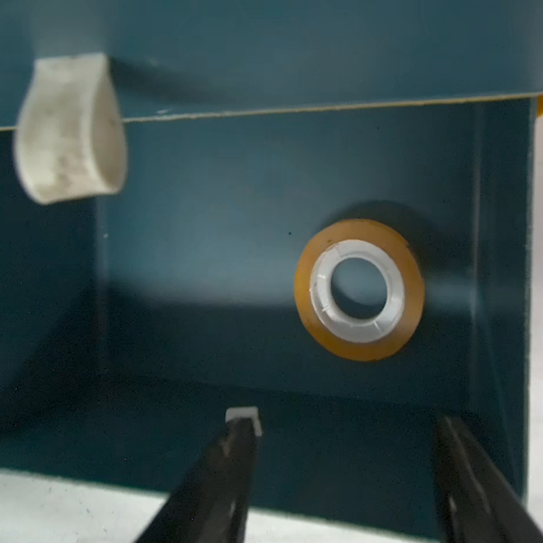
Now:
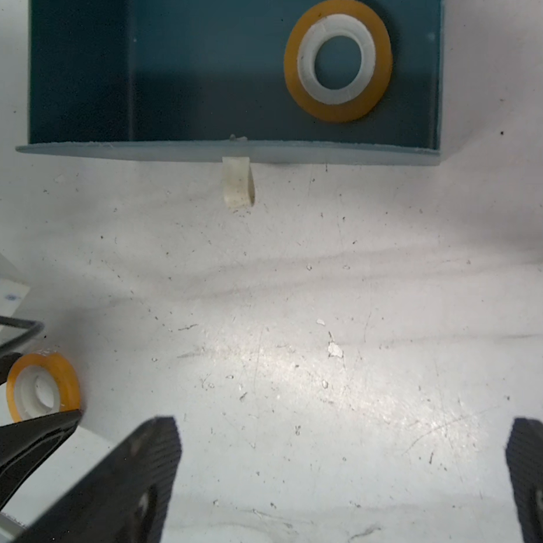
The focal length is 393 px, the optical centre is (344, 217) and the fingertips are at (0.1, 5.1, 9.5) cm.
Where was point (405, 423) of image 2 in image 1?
out of view
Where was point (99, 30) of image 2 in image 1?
[60, 248]
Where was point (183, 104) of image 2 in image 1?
[168, 328]
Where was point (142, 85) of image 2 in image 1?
[115, 294]
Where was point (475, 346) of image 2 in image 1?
out of view
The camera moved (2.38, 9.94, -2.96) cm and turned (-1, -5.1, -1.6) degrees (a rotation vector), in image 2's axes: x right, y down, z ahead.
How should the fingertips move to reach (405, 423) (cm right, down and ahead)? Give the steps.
Same point in image 1: out of view, so can't triangulate
Depth by eye ≈ 19.8 cm
Right of the camera ≈ 3.1 cm
Down from the camera ≈ 9.7 cm
Offset = (right, down, depth) - fingertips = (3.1, 9.7, 19.8) - (0.1, 5.1, 9.5) = (3.0, 4.6, 10.3) cm
Would the fingertips close on that exact spot? no
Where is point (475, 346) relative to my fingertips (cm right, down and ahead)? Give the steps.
Same point in image 1: out of view, so can't triangulate
Depth by eye ≈ 18.8 cm
Right of the camera ≈ 6.3 cm
Down from the camera ≈ 5.8 cm
Offset = (right, down, depth) - fingertips = (6.3, 5.8, 18.8) - (0.1, 5.1, 9.5) = (6.2, 0.7, 9.3) cm
Would the fingertips close on that exact spot? no
